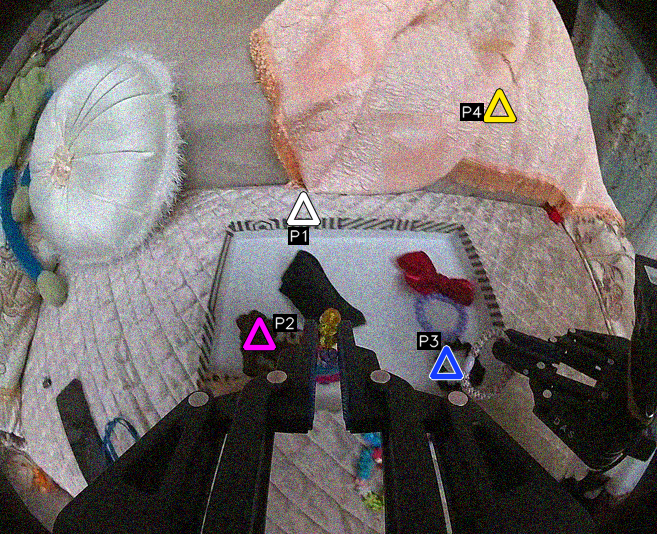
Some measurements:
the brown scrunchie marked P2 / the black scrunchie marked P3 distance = 20.6 cm.
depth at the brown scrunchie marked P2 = 24.7 cm.
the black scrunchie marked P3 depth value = 24.7 cm.
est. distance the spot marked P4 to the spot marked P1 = 38.2 cm.
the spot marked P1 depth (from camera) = 39.2 cm.
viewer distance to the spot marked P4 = 27.5 cm.
